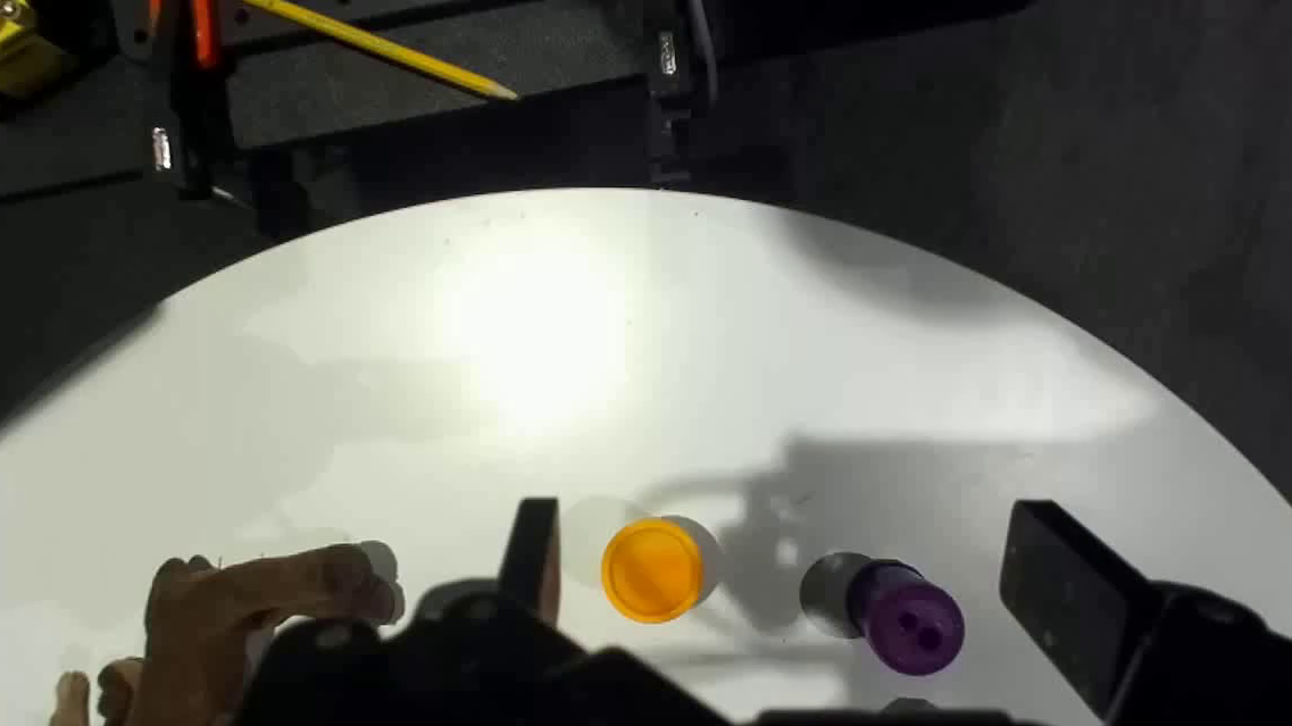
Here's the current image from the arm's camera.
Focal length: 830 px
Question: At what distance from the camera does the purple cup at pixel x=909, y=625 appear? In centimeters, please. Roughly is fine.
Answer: Around 40 cm

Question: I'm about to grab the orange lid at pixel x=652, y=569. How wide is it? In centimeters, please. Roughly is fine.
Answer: Around 5 cm

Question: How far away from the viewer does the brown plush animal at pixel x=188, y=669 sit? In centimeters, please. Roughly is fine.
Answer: Around 42 cm

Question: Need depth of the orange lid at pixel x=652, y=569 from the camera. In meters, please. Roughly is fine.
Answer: Around 0.40 m

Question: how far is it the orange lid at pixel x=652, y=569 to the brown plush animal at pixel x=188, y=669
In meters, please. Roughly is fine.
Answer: Around 0.24 m

